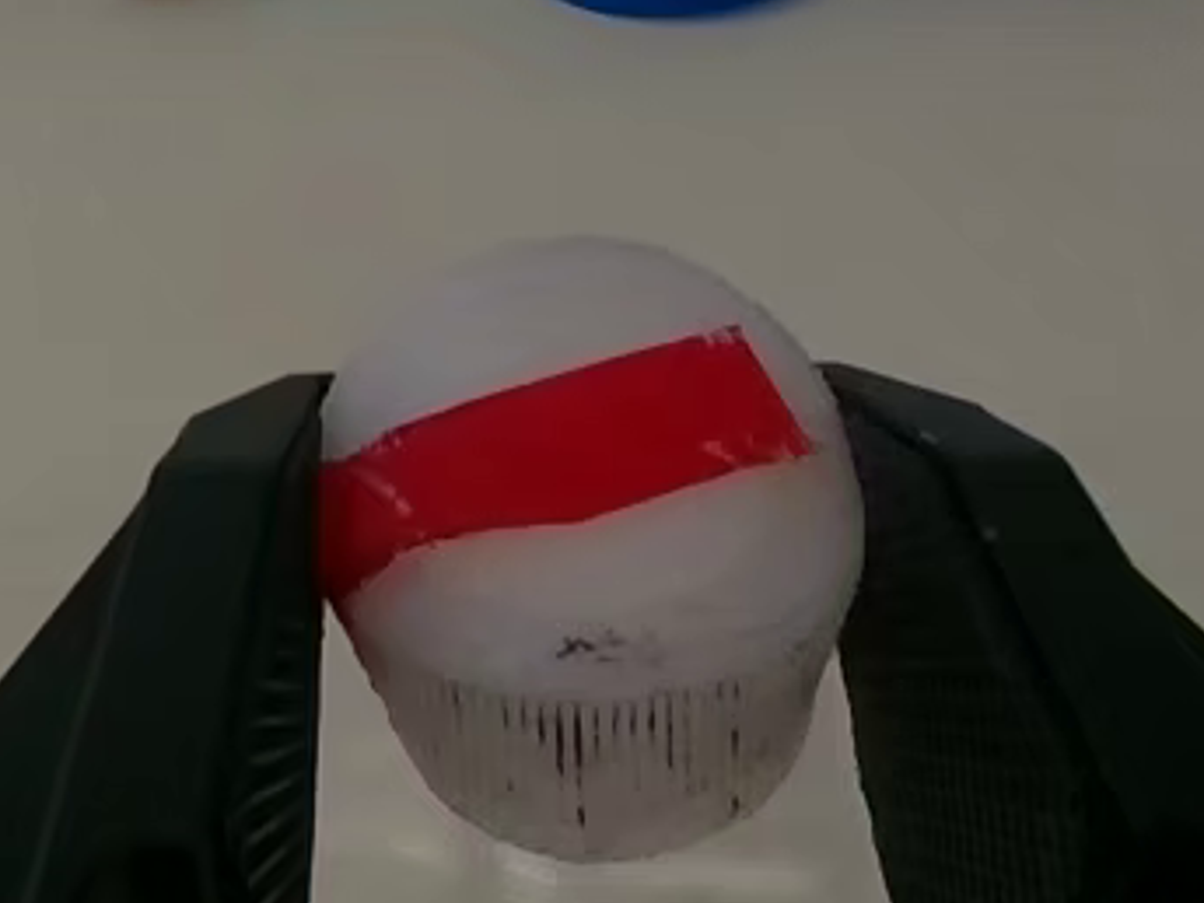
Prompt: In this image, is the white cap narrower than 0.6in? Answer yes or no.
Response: no

